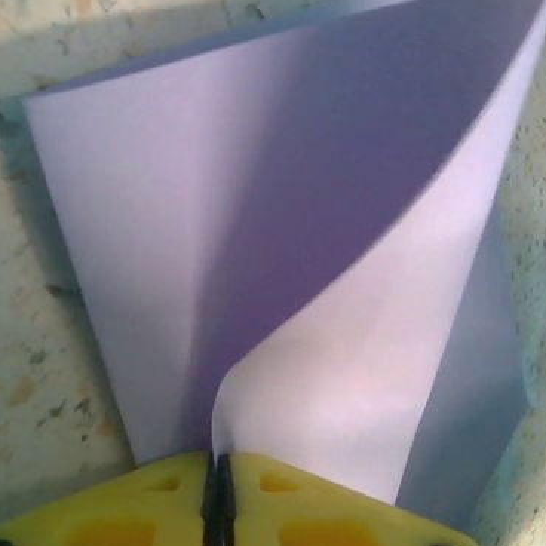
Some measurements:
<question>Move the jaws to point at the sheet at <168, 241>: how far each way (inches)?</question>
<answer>0.3 to the left and 1.6 up</answer>
